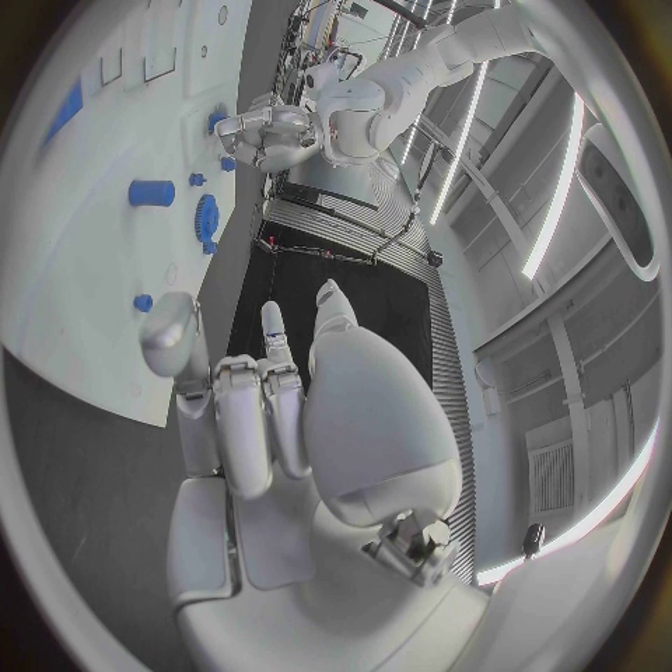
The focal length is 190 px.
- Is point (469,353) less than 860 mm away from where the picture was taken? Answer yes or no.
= no
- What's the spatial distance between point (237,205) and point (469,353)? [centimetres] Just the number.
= 236.0
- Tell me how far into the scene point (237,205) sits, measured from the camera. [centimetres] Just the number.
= 40.1
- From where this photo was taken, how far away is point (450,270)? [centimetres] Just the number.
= 220.8
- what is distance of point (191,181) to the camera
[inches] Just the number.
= 6.7
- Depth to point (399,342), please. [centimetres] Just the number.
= 109.4
